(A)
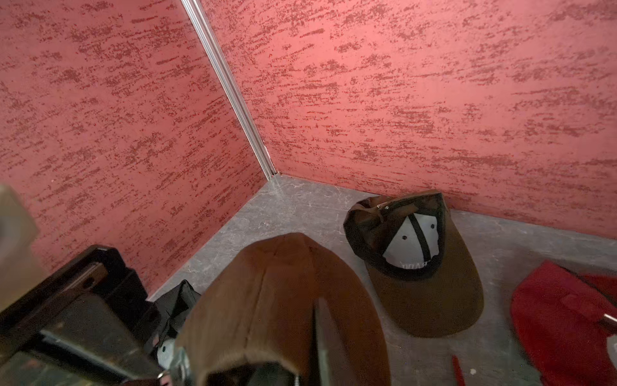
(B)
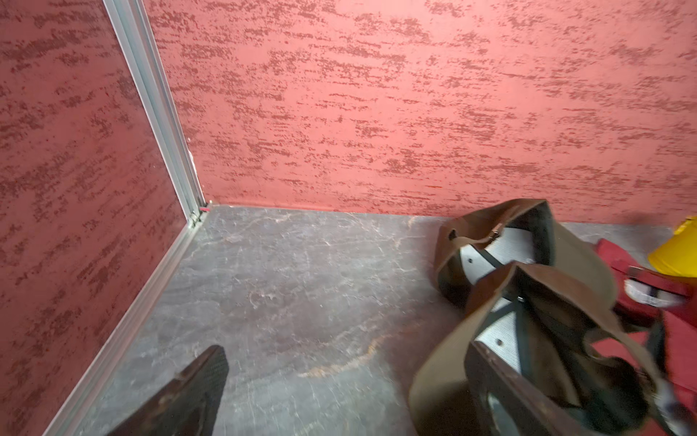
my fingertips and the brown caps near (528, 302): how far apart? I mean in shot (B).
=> 14.1 in.
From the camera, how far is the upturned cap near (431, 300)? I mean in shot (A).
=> 13.4 in.
